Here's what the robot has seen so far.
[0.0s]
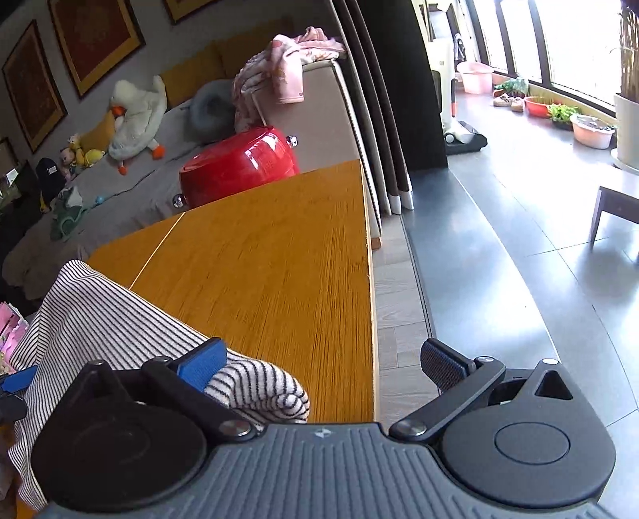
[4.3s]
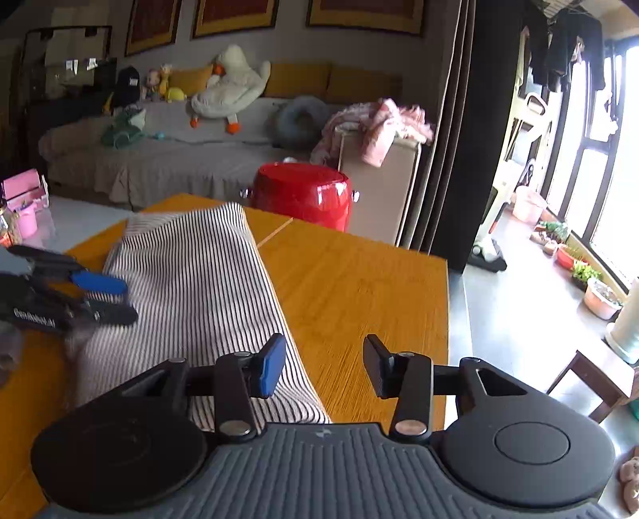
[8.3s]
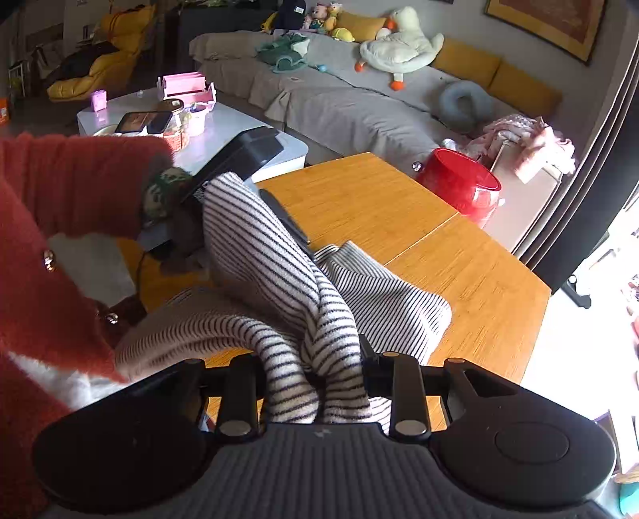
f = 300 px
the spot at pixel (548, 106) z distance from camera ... 110.8 cm
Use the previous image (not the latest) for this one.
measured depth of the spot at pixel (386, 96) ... 142.7 cm
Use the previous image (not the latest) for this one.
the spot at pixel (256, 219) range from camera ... 50.6 cm
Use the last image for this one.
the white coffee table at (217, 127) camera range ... 94.0 cm
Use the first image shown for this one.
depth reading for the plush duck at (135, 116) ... 130.9 cm
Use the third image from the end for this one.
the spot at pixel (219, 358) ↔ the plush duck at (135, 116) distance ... 184.7 cm
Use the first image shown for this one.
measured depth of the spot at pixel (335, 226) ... 24.9 cm
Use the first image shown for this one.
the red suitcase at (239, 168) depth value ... 52.3 cm
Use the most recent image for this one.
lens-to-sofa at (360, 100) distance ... 134.8 cm
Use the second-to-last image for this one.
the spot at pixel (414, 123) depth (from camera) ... 87.6 cm
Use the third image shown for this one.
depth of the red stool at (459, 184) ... 70.3 cm
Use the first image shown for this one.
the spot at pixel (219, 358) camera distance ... 11.2 cm
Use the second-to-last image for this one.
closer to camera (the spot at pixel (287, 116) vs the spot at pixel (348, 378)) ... the spot at pixel (348, 378)
